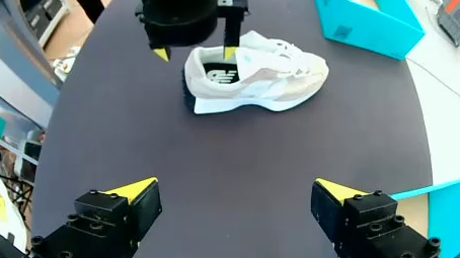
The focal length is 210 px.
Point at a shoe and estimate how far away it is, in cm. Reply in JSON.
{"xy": [269, 74], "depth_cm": 32.6}
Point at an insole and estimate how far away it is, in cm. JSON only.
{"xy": [219, 73], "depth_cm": 38.7}
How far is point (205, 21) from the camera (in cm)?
16.5
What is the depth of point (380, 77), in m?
0.488
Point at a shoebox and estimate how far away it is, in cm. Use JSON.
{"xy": [379, 23], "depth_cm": 43.0}
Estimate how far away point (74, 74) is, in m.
0.409
